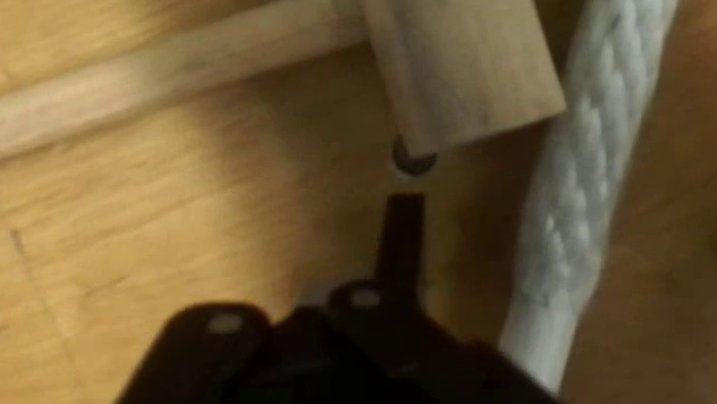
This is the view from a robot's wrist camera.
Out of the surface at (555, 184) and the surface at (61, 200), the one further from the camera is the surface at (61, 200).
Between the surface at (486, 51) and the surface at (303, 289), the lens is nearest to the surface at (486, 51).
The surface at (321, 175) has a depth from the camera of 17 cm.
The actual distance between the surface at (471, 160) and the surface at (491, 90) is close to 3 cm.
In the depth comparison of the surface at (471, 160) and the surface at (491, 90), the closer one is the surface at (491, 90).
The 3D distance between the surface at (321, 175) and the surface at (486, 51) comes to 5 cm.
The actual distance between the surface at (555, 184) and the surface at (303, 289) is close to 6 cm.
